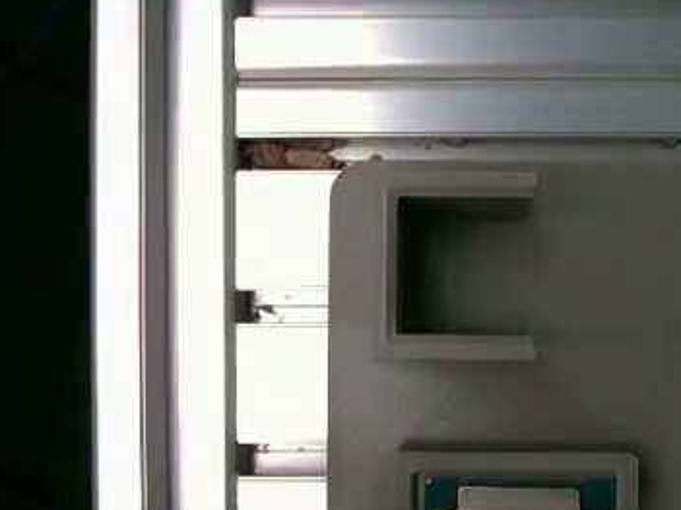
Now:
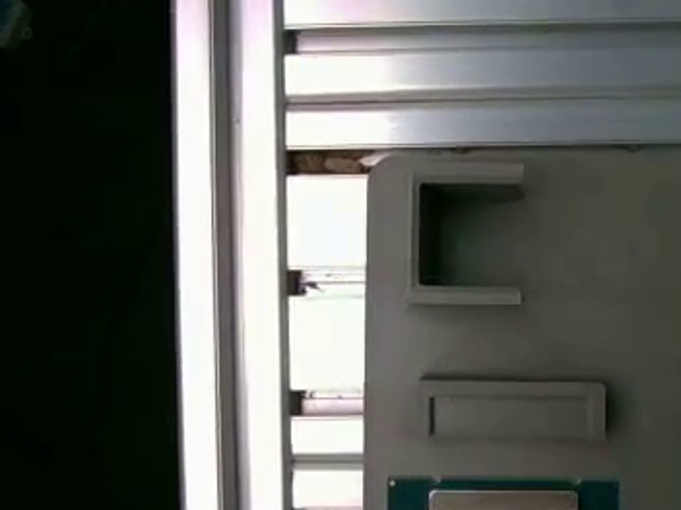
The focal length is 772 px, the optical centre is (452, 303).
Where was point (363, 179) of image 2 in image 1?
[331, 179]
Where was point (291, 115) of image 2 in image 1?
[244, 94]
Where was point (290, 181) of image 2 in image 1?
[240, 178]
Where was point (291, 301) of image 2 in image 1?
[240, 330]
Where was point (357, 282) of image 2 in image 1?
[325, 307]
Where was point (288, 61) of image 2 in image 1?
[240, 26]
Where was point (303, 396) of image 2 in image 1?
[255, 450]
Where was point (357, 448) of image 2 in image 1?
out of view
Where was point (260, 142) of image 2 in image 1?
[202, 133]
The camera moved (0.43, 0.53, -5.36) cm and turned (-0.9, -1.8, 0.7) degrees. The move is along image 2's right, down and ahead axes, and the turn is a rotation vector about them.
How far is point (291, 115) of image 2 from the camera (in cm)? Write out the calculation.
Match in image 1: (244, 94)
Lens distortion: small
With the camera's turn undone = (244, 94) rotated by (0.9, 1.8, -0.7) degrees = (266, 85)
Disparity in y = 85 - 115 = -30 px
Pixels from centre = 85 - 303 = -218 px
Depth = (focal length × move down - pixels from centre × move ahead) / disparity = (772 × 0.53 - (-218) × (-5.36)) / (-30) = (409.16 - 1168.48) / (-30) = -759.32 / (-30) = 25.3 cm
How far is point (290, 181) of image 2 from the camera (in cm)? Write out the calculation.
Match in image 1: (240, 178)
Lens distortion: small
With the camera's turn undone = (240, 178) rotated by (0.9, 1.8, -0.7) degrees = (264, 169)
Disparity in x = 264 - 290 = -26 px
Pixels from centre = 264 - 452 = -188 px
Depth = (focal length × move right - pixels from centre × move ahead) / disparity = (772 × 0.43 - (-188) × (-5.36)) / (-26) = (331.96 - 1007.68) / (-26) = -675.72 / (-26) = 26.0 cm
